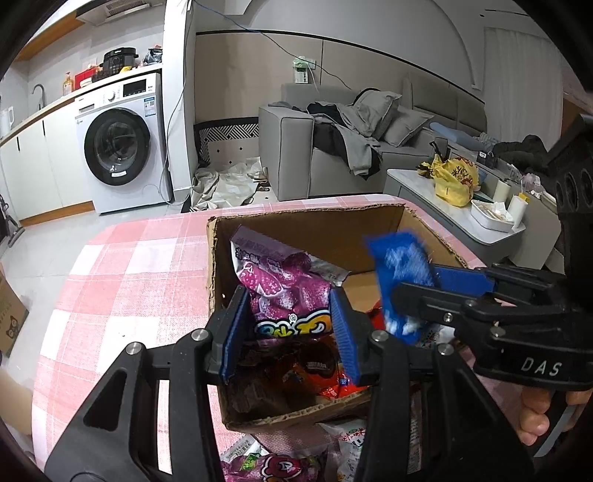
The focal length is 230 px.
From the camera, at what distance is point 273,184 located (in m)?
1.846

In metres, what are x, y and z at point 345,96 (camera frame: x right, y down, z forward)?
(0.649, -1.596, 2.278)

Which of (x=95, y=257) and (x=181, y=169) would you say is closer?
(x=95, y=257)

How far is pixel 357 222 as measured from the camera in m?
0.270

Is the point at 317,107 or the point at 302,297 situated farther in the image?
the point at 317,107

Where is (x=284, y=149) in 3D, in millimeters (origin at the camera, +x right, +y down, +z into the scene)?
(-39, -579, 1529)

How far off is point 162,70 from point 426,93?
133.33 inches

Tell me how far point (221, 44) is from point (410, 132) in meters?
2.200

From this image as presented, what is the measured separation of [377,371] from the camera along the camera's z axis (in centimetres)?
6.0

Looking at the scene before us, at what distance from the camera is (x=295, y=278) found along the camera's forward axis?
0.126 m

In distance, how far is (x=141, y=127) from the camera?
126.3cm

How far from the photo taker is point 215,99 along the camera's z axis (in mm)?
1943

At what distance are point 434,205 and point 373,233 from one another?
88.2 centimetres

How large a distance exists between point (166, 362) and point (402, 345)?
0.084m

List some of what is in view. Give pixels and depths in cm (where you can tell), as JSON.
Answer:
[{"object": "open cardboard box", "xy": [315, 230], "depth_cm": 26.2}, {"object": "purple snack bag", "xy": [285, 289], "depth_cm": 12.1}, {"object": "washing machine", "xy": [119, 145], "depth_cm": 132.9}, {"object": "sofa", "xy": [326, 175], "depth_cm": 178.7}, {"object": "blue pack", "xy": [400, 267]}, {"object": "low white table", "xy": [454, 211], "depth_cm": 89.0}]

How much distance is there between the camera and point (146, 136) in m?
1.319

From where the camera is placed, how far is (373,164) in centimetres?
190.1

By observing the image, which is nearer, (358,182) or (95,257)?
(95,257)
